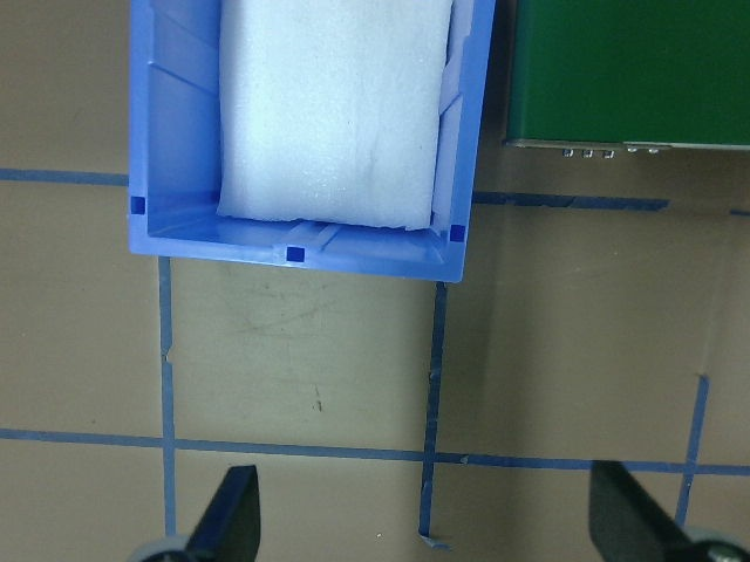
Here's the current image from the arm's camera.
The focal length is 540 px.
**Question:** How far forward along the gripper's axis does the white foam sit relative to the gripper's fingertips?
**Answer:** 10 inches.

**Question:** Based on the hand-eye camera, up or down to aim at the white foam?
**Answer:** Up.

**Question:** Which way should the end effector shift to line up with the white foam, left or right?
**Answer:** Left.

